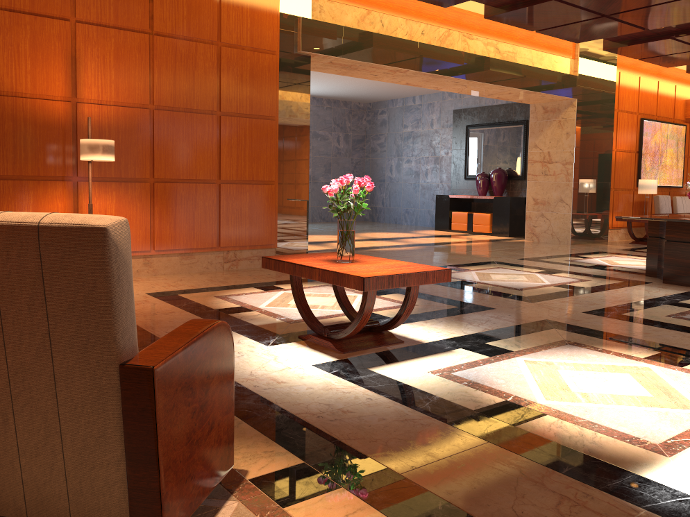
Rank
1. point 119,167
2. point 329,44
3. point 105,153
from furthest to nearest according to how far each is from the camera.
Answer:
point 329,44 > point 119,167 > point 105,153

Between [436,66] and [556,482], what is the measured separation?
7807 millimetres

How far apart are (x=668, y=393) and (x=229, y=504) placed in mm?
2398

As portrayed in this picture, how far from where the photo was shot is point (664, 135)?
13.5m

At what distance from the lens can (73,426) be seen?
172cm

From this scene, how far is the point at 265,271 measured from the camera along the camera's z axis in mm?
7414

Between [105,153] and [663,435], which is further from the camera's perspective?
[105,153]

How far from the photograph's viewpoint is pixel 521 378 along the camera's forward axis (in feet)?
11.3

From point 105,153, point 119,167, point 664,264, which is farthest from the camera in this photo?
point 664,264

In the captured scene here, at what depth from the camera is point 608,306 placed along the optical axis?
5.62 m

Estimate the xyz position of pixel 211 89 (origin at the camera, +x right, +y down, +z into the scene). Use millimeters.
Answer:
(-1551, -1957, 7048)

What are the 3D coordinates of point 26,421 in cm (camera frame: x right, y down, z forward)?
(-90, 46, 175)

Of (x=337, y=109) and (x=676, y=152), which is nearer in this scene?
(x=676, y=152)

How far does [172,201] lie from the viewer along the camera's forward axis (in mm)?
6917

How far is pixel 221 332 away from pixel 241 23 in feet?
19.7

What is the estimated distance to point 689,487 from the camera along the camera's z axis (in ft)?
7.35

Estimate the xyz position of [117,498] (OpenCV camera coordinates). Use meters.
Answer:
(-0.64, 0.67, 1.75)

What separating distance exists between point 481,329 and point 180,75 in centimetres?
444

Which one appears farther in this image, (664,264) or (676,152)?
(676,152)

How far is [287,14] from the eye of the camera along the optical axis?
759 cm

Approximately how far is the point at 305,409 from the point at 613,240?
11.5 meters

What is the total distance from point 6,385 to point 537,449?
6.40 feet

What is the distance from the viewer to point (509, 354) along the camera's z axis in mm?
3951
